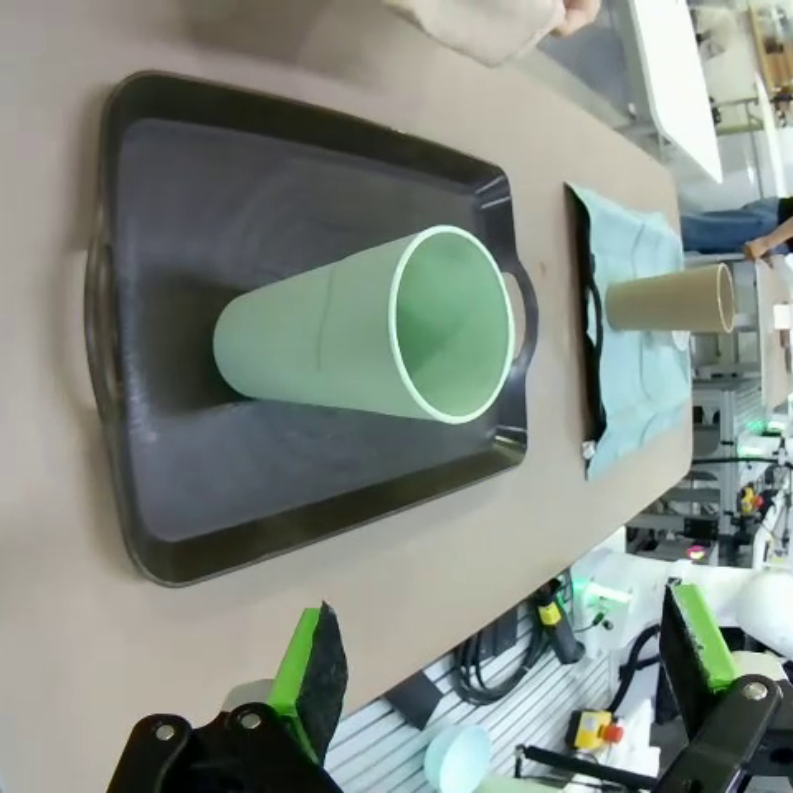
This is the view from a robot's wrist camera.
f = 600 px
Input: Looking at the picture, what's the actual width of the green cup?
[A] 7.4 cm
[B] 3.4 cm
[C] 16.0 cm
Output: A
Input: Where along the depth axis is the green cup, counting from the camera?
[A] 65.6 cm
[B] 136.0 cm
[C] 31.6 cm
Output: C
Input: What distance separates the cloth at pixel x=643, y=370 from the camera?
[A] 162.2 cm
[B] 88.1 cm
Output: B
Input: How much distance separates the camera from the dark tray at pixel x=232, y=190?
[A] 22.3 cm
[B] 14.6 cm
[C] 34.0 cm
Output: C
